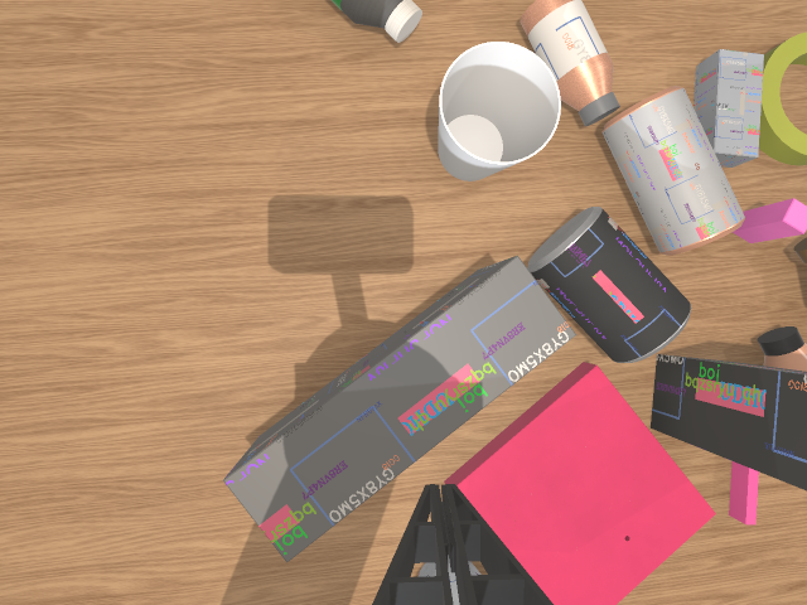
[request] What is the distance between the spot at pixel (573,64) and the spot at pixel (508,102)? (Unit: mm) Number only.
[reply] 62
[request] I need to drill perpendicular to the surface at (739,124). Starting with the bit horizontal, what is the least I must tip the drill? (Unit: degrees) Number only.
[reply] 90
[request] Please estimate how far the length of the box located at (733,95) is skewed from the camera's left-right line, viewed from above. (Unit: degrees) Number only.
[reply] 86
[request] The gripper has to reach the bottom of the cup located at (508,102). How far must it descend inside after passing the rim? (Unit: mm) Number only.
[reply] 92
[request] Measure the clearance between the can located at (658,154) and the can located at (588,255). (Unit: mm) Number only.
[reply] 21
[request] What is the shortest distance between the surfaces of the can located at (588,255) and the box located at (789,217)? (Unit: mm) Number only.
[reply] 95
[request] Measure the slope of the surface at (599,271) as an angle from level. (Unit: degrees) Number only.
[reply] 16
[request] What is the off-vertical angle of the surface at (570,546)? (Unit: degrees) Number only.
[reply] 90
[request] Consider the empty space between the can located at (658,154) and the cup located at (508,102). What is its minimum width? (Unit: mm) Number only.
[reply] 74
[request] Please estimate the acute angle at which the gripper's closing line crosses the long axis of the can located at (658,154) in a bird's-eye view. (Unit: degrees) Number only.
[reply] 65
